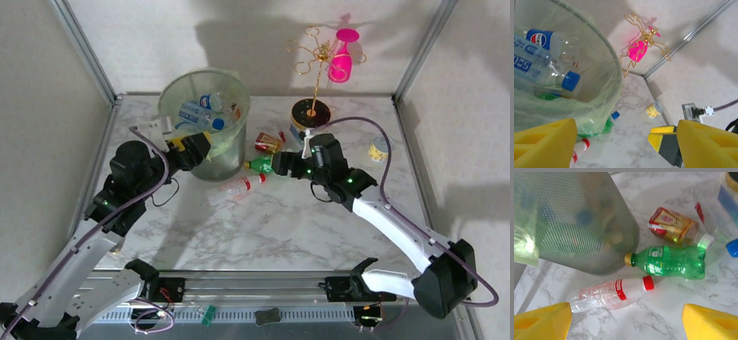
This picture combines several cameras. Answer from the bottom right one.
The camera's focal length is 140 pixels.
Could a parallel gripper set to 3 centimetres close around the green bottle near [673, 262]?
no
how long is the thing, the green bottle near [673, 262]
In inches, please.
6.2 inches, roughly.
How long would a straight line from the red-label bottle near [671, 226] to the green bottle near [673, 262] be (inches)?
Looks like 3.0 inches.
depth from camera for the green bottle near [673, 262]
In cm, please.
I'd estimate 24.7 centimetres.
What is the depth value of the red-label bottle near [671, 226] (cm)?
Estimated at 27.4 centimetres.
